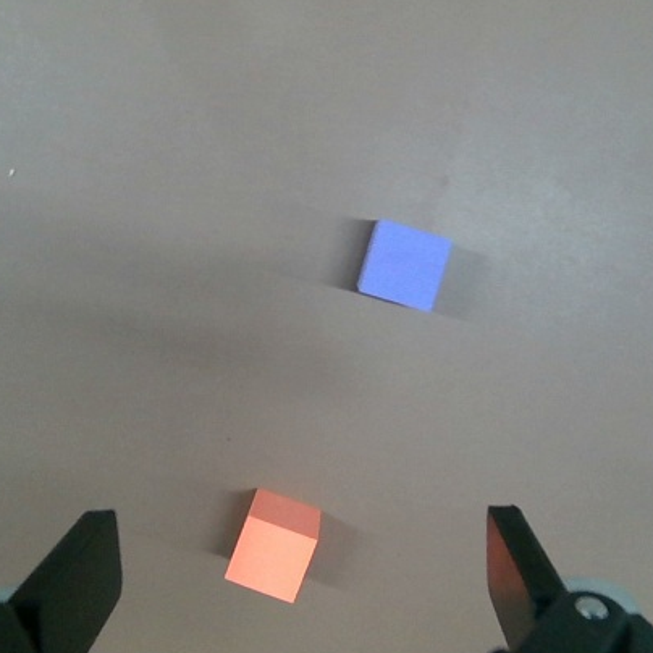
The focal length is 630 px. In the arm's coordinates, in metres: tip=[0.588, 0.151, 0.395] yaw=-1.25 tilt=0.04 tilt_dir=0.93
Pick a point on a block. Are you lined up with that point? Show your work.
Block: at (278, 540)
Spot straight below the gripper: (339, 322)
Error right in the picture ≈ -0.052 m
Error up in the picture ≈ -0.176 m
Picture right, in the arm's axes = (cos(yaw), sin(yaw)) = (cos(-1.25), sin(-1.25)) = (0.315, -0.949)
Picture up, in the arm's axes = (-sin(yaw), cos(yaw)) = (0.949, 0.315)
Move = error right × picture right + error up × picture up = -0.052 × (0.315, -0.949) + (-0.176) × (0.949, 0.315) = (-0.183, -0.006) m
Target = tip + move = (0.588, 0.151) + (-0.183, -0.006) = (0.405, 0.145) m
Distance to move = √((-0.183)² + (-0.006)²) = 0.183 m
Lined up (within 0.02 m)? 0.183 ≥ 0.02, so no
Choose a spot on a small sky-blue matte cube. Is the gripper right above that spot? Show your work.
Small sky-blue matte cube: at (403, 269)
Spot straight below the gripper: (339, 322)
Error right in the picture ≈ 0.052 m
Error up in the picture ≈ 0.050 m
Picture right, in the arm's axes = (cos(yaw), sin(yaw)) = (cos(-1.25), sin(-1.25)) = (0.315, -0.949)
Picture up, in the arm's axes = (-sin(yaw), cos(yaw)) = (0.949, 0.315)
Move = error right × picture right + error up × picture up = 0.052 × (0.315, -0.949) + 0.050 × (0.949, 0.315) = (0.064, -0.034) m
Target = tip + move = (0.588, 0.151) + (0.064, -0.034) = (0.652, 0.117) m
Distance to move = √(0.064² + (-0.034)²) = 0.072 m
Lined up (within 0.02 m)? 0.072 ≥ 0.02, so no
